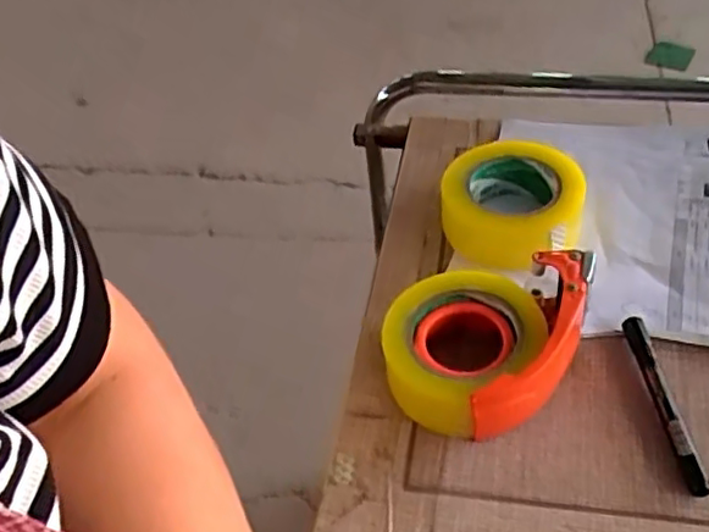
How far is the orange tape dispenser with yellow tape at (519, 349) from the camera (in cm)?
53.4
